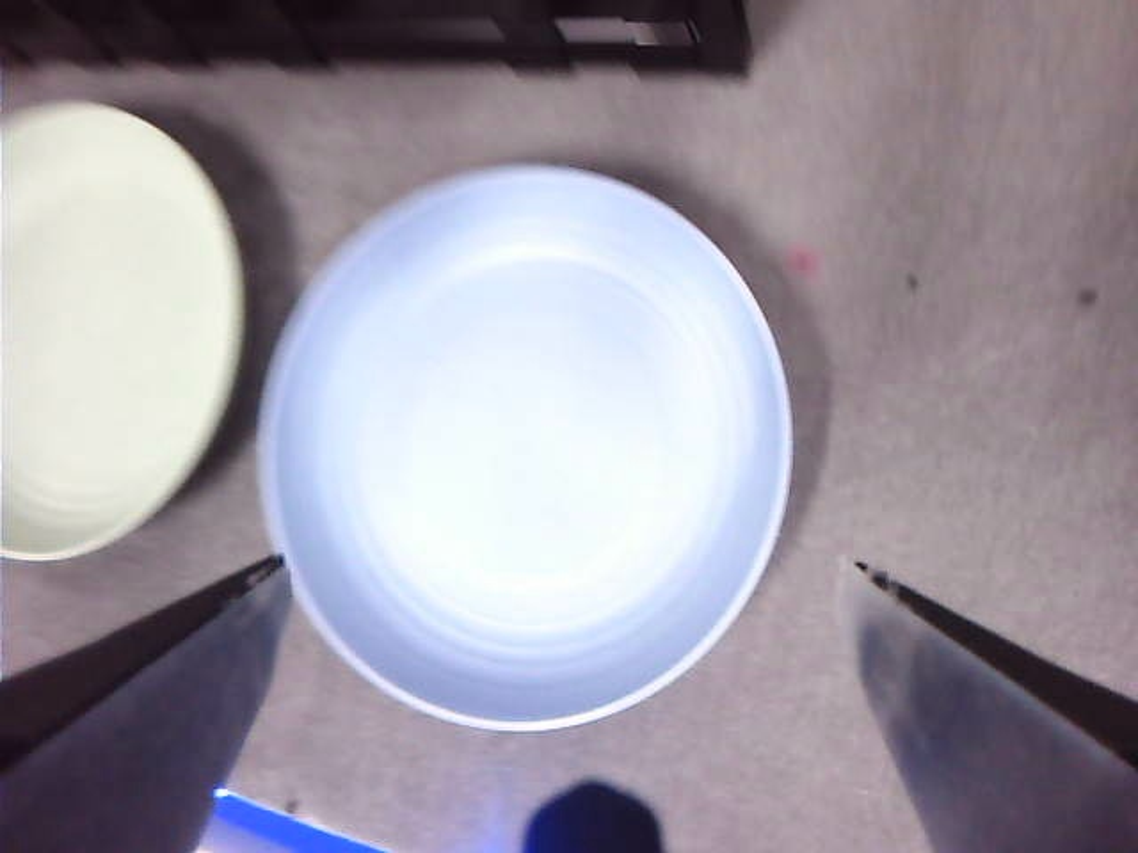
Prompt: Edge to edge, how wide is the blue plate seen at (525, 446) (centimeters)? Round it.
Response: 20 cm or so.

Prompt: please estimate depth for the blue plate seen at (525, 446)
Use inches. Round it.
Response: Roughly 12 in.

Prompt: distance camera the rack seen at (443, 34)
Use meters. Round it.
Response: Approximately 0.31 m.

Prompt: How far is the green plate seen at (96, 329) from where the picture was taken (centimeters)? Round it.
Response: Somewhere near 37 cm.

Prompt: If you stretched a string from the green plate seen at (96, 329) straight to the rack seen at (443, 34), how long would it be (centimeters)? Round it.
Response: About 21 cm apart.

